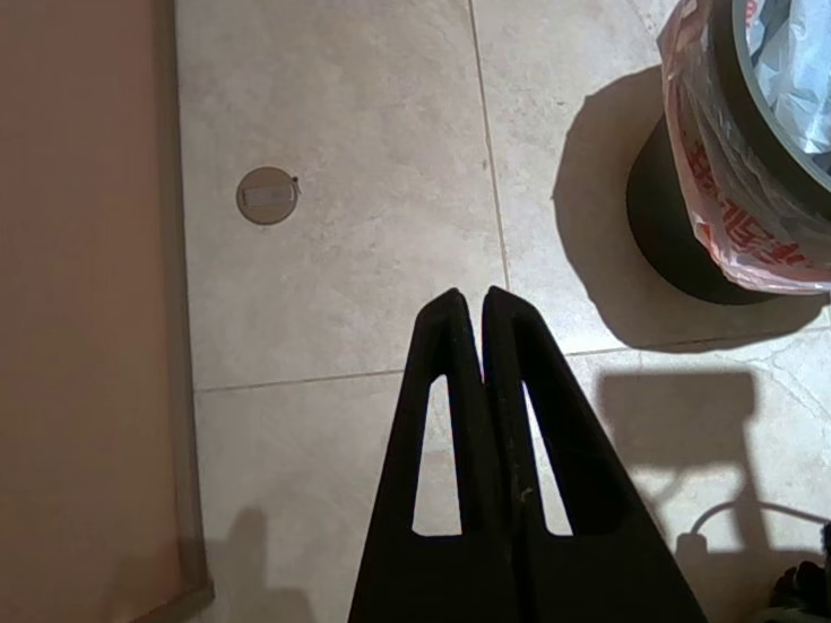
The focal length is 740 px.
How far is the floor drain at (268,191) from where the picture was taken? Approx. 72.3 centimeters.
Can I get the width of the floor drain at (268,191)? Approx. 6.0 centimeters.
